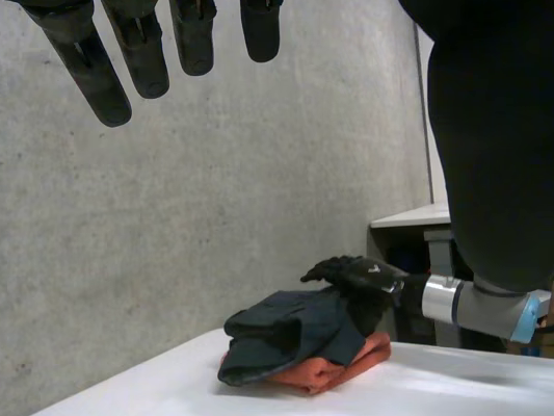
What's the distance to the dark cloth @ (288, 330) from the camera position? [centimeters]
59.6 centimeters.
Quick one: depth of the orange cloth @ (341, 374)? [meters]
0.589 meters.
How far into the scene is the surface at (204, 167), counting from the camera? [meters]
0.976 meters.
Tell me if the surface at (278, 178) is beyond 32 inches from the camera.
Yes.
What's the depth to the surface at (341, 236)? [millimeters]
1554 millimeters.
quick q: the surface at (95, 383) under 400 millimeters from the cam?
No.
